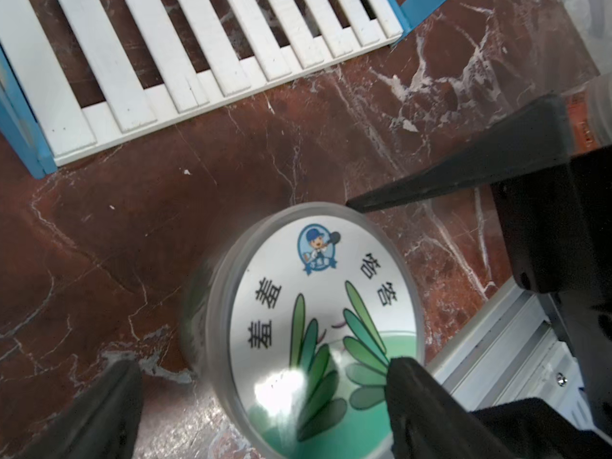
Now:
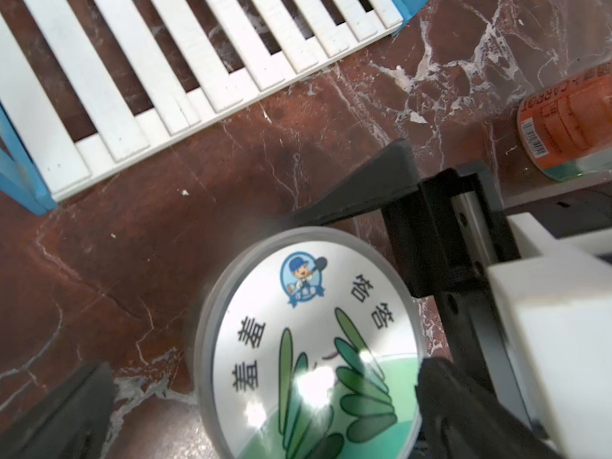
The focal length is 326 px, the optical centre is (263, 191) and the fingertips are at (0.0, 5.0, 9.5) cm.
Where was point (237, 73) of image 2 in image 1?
[246, 61]
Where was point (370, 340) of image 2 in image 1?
[375, 315]
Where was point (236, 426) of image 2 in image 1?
[248, 382]
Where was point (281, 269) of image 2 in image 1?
[298, 238]
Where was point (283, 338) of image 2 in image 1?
[296, 303]
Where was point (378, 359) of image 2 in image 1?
[381, 333]
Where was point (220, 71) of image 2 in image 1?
[231, 56]
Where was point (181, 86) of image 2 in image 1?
[191, 66]
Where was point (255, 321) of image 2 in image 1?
[272, 283]
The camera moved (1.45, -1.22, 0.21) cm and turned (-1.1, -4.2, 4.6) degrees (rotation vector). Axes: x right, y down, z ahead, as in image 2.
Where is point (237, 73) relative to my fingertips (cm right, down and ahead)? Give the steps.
Match in image 1: (246, 61)
Lens distortion: small
With the camera's turn undone = (246, 61) rotated by (1.1, 4.2, -4.6) degrees = (259, 55)
Shift in x = 259 - 237 = 22 px
Pixels from centre = 259 - 263 = -4 px
Depth = (focal length × move right - pixels from centre × move ahead) / shift = (326 × 1.45 - (-4) × 0.21) / 22 = (472.7 - (-0.84)) / 22 = 473.54 / 22 = 21.5 cm
Right of the camera ≈ -1.7 cm
Down from the camera ≈ -7.3 cm
From the fingertips = (right, down, depth) - fingertips = (-1.7, -7.3, 21.5) - (0.0, 5.0, 9.5) = (-1.7, -12.3, 12.0) cm
Would the fingertips close on that exact spot? no
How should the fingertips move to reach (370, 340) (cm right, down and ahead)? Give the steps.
Match in image 1: (375, 315)
Lens distortion: small
With the camera's turn undone = (375, 315) rotated by (1.1, 4.2, -4.6) degrees = (411, 301)
Shift in x = 411 - 370 = 41 px
Pixels from centre = 411 - 263 = 148 px
Depth = (focal length × move right - pixels from centre × move ahead) / shift = (326 × 1.45 - 148 × 0.21) / 41 = (472.7 - 31.08) / 41 = 441.62 / 41 = 10.8 cm
Right of the camera ≈ 3.6 cm
Down from the camera ≈ 4.6 cm
From the fingertips = (right, down, depth) - fingertips = (3.6, 4.6, 10.8) - (0.0, 5.0, 9.5) = (3.6, -0.4, 1.3) cm
Would the fingertips close on that exact spot? maybe
